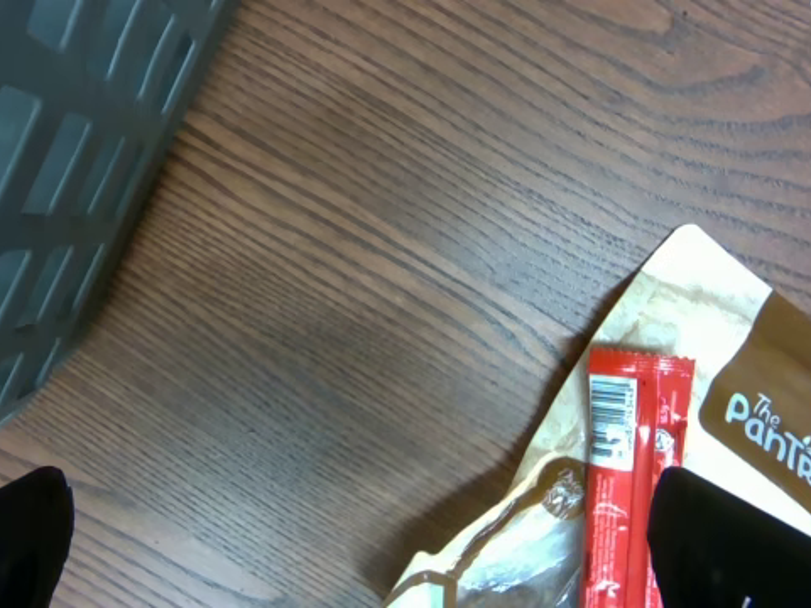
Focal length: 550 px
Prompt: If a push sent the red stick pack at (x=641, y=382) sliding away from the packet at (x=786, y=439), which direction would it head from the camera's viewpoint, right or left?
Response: Left

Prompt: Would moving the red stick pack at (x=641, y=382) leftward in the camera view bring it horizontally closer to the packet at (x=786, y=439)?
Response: No

